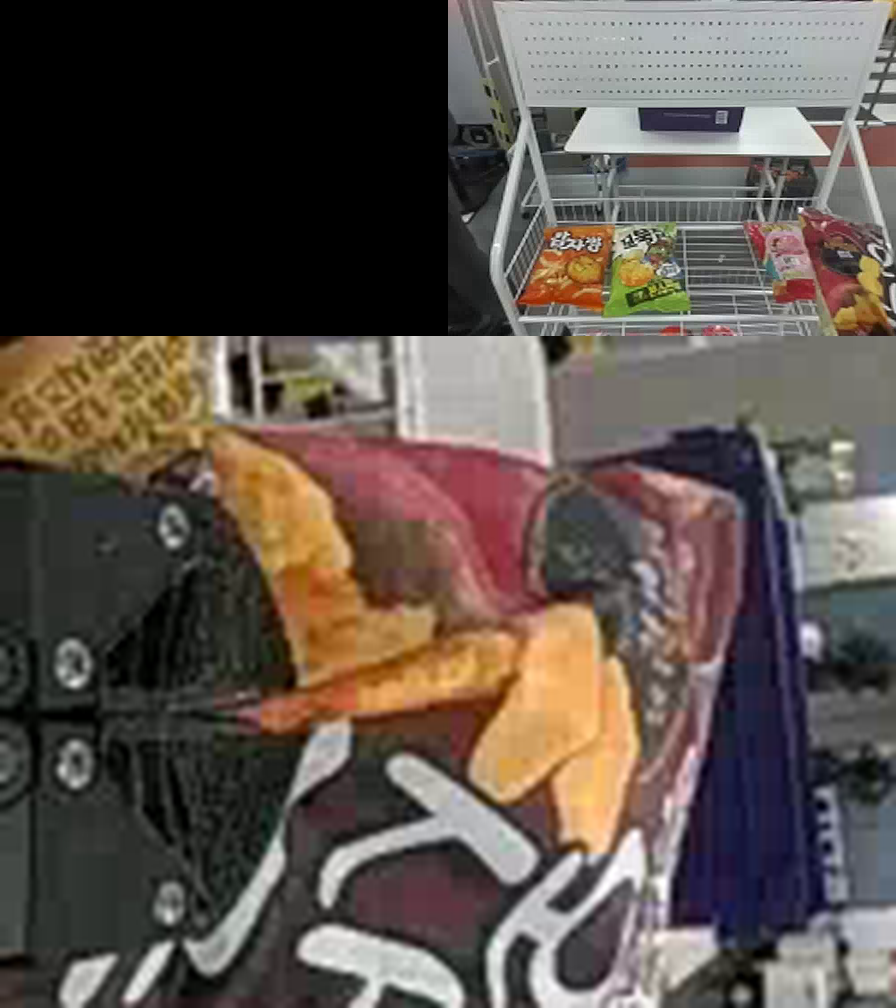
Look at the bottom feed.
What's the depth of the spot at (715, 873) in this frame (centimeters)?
Maybe 128.9 cm.
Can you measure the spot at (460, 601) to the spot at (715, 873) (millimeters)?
Best guess: 1089 mm.
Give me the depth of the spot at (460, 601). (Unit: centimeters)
Roughly 25.8 cm.
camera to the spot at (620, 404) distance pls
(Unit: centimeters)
Looks like 271.3 cm.
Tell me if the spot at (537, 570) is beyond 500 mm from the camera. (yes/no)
no
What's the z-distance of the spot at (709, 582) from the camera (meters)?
Depth: 0.313 m.
